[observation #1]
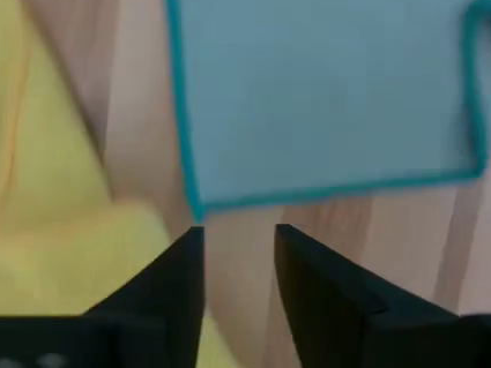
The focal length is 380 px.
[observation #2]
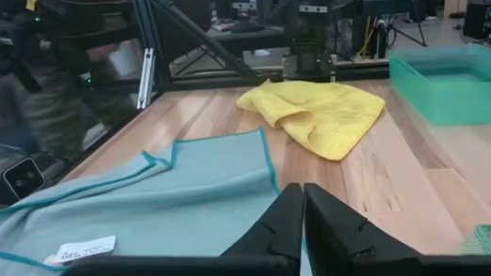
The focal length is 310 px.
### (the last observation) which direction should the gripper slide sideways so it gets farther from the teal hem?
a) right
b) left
a)

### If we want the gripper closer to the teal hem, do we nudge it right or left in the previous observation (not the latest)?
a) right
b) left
a)

